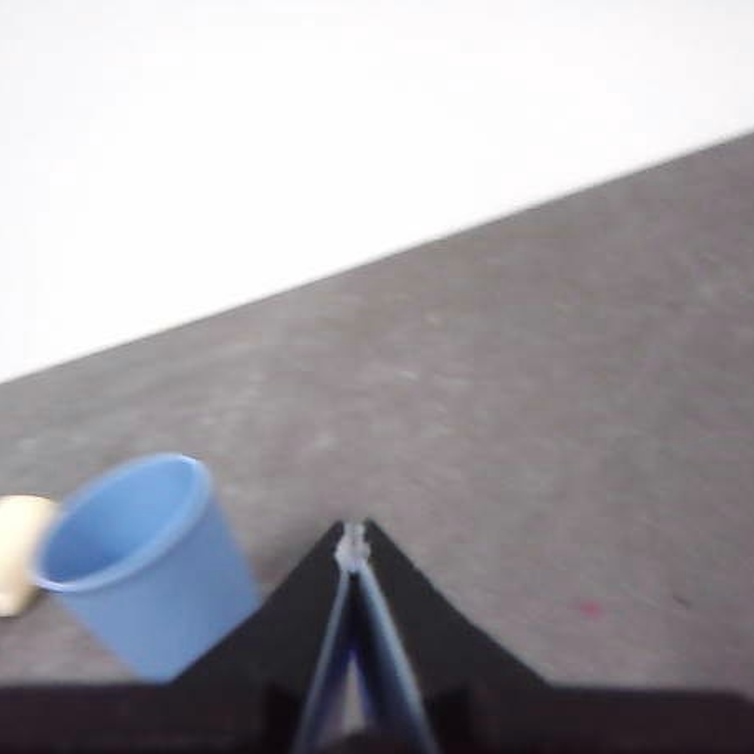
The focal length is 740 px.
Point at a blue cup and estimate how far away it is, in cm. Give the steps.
Location: (173, 595)
Edges: (81, 621), (218, 507)
Span in pixels = √((218 − 81)² + (621 − 507)²) = 178 px
Actual span ≈ 7.1 cm
Depth = focal length × actual span / span in pixels = 740 × 7.1 / 178 = 29.5 cm
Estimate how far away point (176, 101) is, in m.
0.726
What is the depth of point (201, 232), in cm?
79.5
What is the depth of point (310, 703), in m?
0.082
